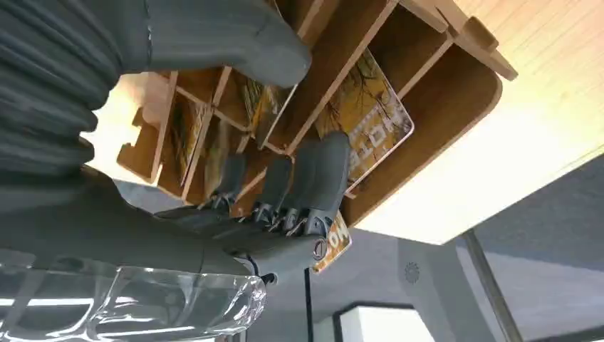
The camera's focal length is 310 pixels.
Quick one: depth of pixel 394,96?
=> Roughly 0.139 m from the viewpoint.
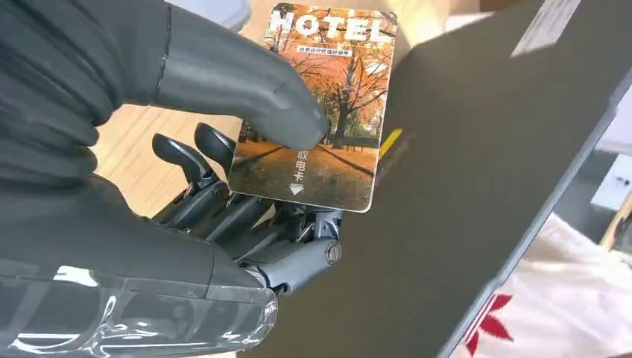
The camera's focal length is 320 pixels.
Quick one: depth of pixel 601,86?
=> Roughly 0.163 m from the viewpoint.
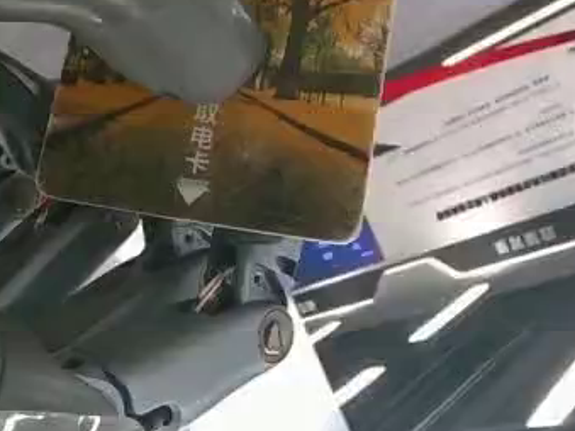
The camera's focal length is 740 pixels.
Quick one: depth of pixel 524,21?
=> Roughly 5.911 m from the viewpoint.
